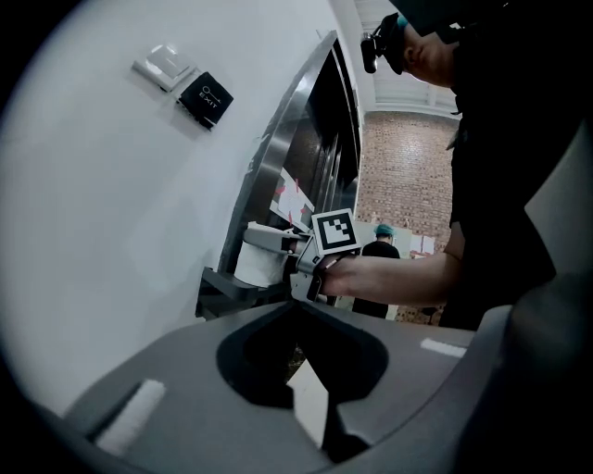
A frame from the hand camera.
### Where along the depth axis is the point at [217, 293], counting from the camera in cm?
20.5

